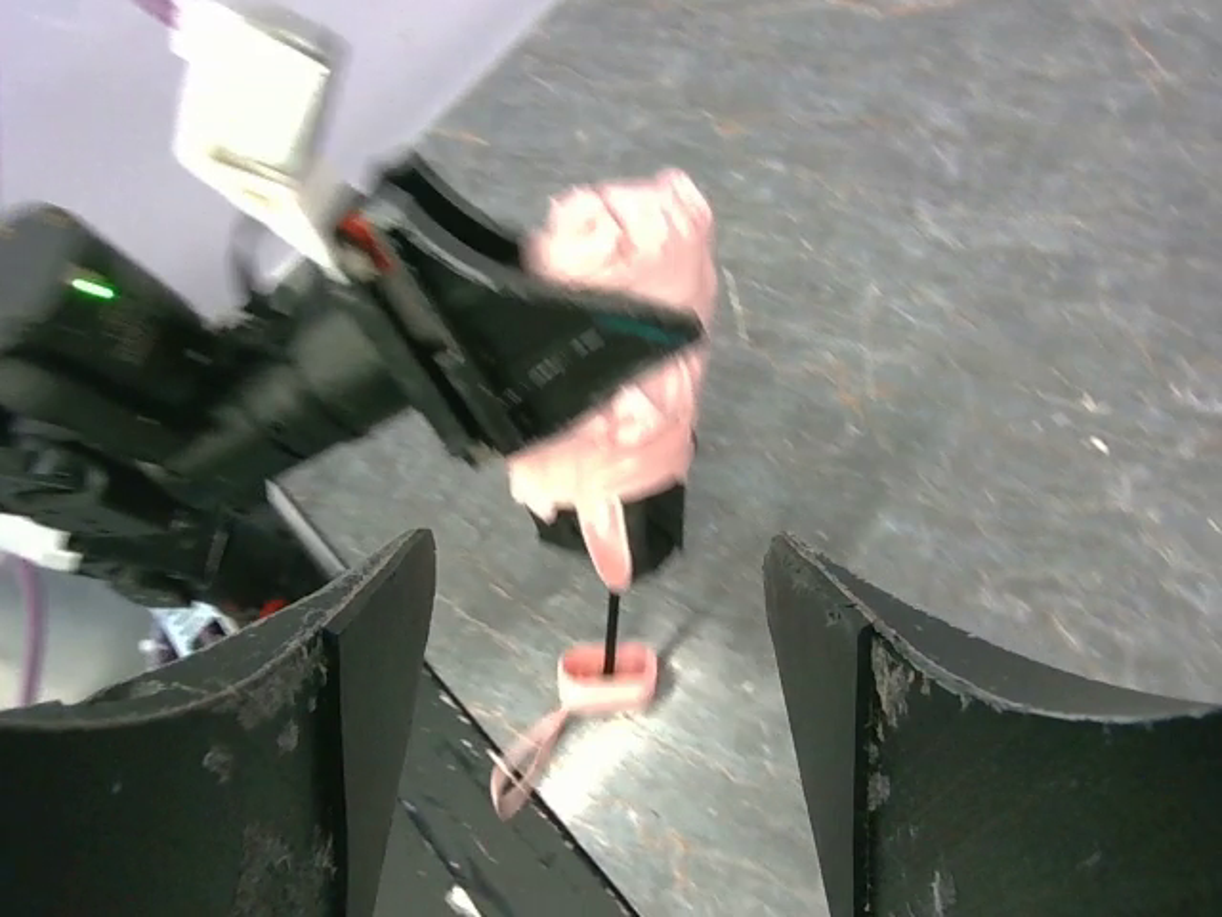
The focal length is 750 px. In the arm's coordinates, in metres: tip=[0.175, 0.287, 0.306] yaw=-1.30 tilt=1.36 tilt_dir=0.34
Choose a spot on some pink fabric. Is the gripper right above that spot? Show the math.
Pink fabric: at (634, 237)
Going straight down, the gripper lands at: (767, 729)
Error right in the image: about -0.005 m
Error up in the image: about 0.136 m
Image right, in the arm's axes = (cos(yaw), sin(yaw)) = (cos(-1.30), sin(-1.30)) = (0.267, -0.964)
Image up, in the arm's axes = (-sin(yaw), cos(yaw)) = (0.964, 0.267)
Move = error right * image right + error up * image up = -0.005 * (0.267, -0.964) + 0.136 * (0.964, 0.267) = (0.130, 0.041) m
Goal = tip + move = (0.175, 0.287) + (0.130, 0.041) = (0.305, 0.328) m
Distance to move = sqrt(0.130^2 + 0.041^2) = 0.136 m
Lined up (within 0.02 m)? 0.136 >= 0.02, so no
